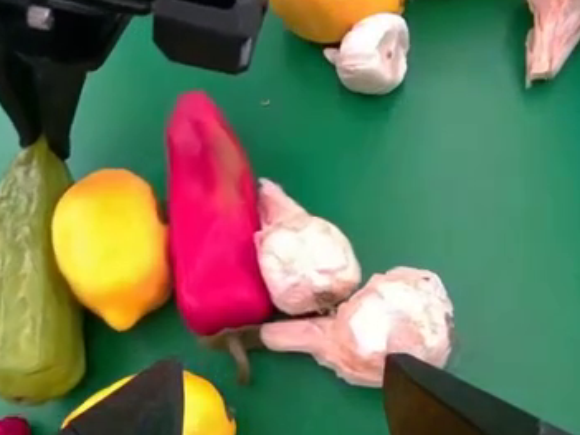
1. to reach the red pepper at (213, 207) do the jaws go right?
No.
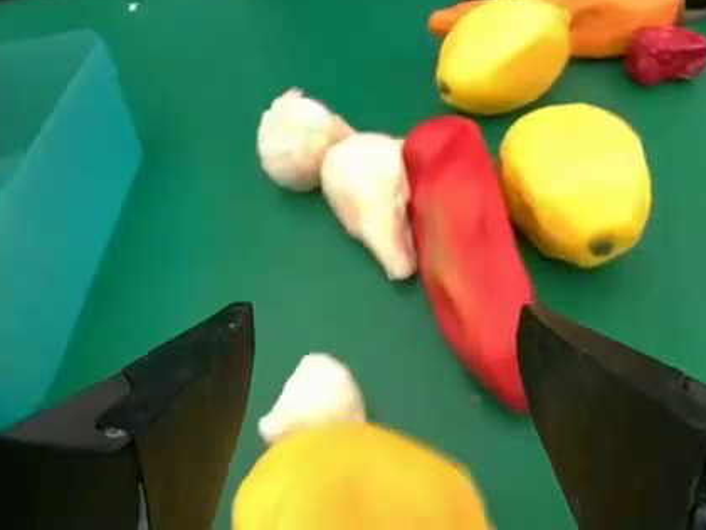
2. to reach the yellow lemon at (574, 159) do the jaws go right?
Yes.
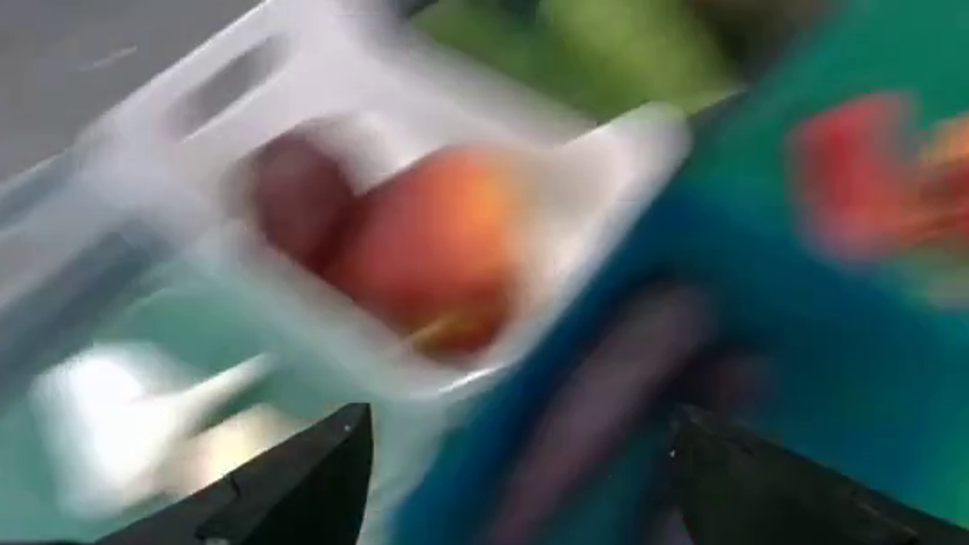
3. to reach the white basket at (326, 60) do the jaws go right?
No.
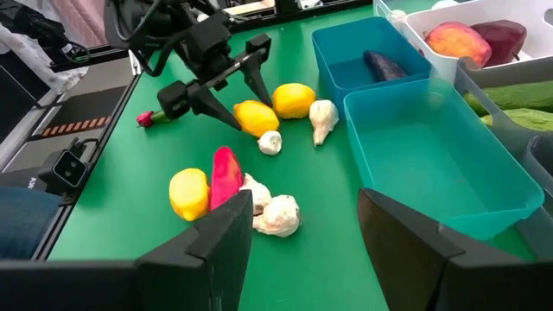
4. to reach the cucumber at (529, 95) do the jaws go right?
Yes.
